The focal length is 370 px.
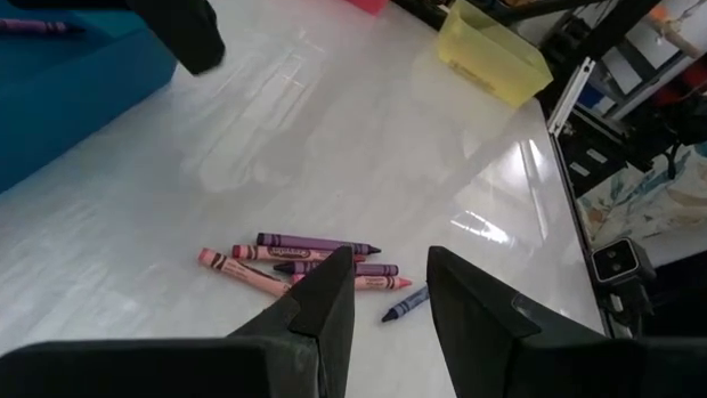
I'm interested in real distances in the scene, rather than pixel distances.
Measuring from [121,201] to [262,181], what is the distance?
3.59 inches

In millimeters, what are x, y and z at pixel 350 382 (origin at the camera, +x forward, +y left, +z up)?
(210, 2, -106)

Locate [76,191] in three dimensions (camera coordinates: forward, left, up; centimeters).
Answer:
(20.4, 15.3, 0.4)

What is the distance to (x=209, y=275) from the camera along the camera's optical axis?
8.29 inches

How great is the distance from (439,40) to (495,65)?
10.0 cm

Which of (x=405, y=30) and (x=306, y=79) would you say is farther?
(x=405, y=30)

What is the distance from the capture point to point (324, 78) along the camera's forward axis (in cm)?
40.1

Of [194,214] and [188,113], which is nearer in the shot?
[194,214]

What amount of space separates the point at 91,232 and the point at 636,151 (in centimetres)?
90.6

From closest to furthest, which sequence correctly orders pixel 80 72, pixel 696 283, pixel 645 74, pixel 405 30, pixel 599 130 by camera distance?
pixel 80 72
pixel 405 30
pixel 599 130
pixel 696 283
pixel 645 74

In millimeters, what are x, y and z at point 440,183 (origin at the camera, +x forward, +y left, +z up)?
(384, -91, 17)

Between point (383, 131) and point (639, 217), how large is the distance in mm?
2363

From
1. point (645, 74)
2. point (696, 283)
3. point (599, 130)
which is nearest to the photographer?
point (599, 130)

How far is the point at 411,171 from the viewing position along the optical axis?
370 mm

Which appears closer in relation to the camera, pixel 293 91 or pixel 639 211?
pixel 293 91

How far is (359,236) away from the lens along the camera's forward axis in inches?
11.20

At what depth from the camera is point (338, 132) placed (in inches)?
13.86

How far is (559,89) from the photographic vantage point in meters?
0.681

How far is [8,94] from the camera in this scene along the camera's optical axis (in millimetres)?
151

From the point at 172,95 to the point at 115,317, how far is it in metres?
0.175

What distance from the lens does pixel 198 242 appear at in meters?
0.220

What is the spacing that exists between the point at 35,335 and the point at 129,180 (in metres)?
0.096

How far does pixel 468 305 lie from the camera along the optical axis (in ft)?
0.245
